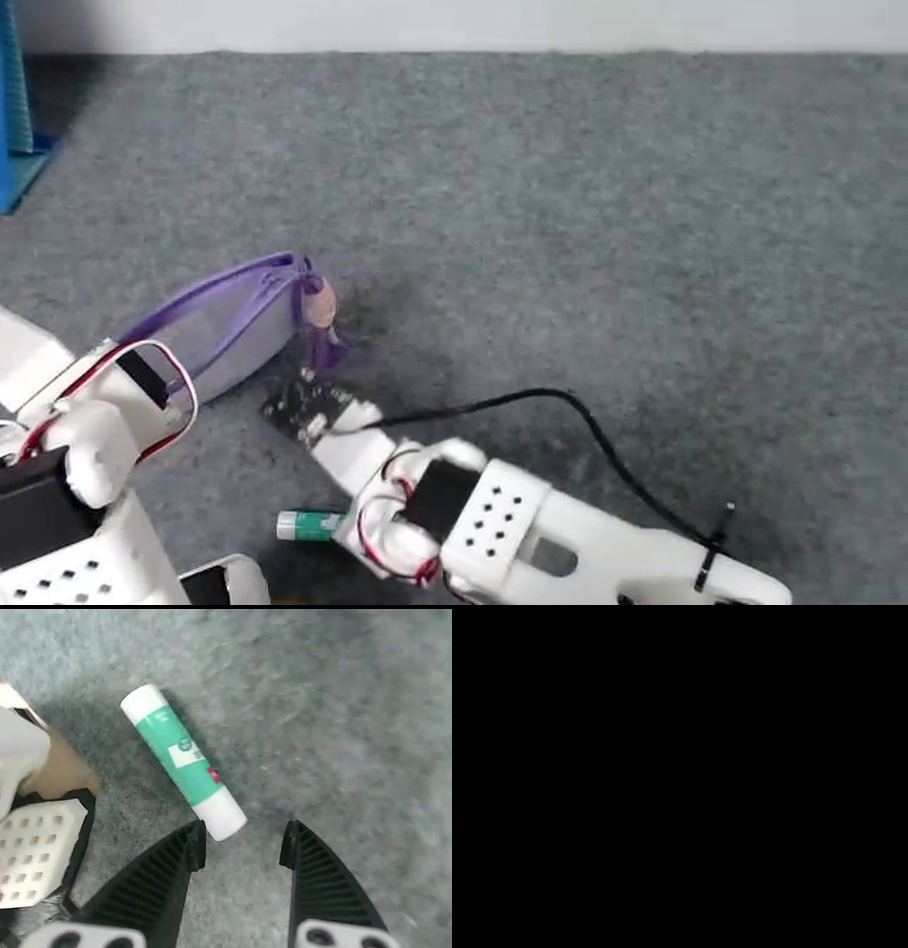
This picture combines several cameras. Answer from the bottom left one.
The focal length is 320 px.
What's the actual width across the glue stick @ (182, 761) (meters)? about 0.019 m
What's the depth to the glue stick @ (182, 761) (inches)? about 5.9 in
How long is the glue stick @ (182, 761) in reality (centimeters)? about 8.3 cm
